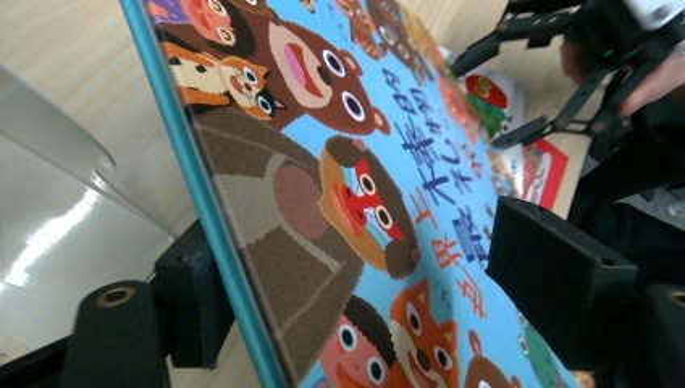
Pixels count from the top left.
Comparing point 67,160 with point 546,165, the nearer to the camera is point 67,160.
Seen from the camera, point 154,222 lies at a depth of 21.7 cm.
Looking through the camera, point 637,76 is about 23.2 cm away.
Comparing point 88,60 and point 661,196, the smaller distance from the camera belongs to point 88,60.
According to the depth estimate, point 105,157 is 22.2 cm from the camera.
